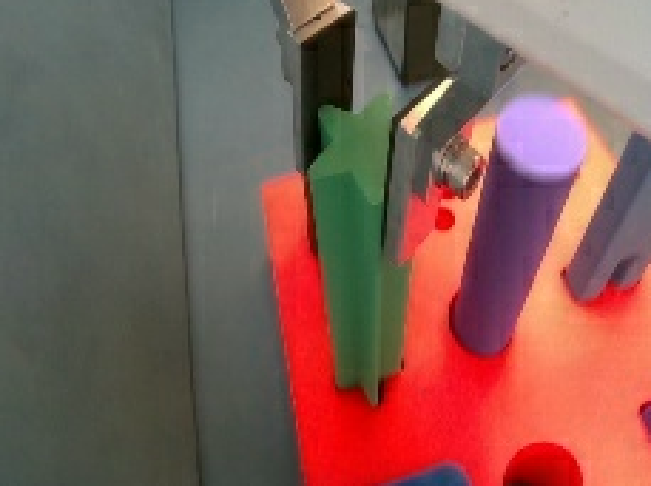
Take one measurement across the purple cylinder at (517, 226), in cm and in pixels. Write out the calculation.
True size: about 2.8 cm
Edge pixels: (477, 216), (548, 234)
Size in pixels = sqrt((548 - 477)^2 + (234 - 216)^2) = 73 px
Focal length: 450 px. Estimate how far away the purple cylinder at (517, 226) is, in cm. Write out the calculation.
Depth = focal length * true size / size in pixels = 450 * 2.8 / 73 = 17.3 cm
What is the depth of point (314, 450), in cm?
22.2
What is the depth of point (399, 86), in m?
0.413
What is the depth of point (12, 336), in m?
0.221
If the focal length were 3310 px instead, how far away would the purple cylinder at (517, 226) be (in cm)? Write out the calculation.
Depth = focal length * true size / size in pixels = 3310 * 2.8 / 73 = 127.0 cm
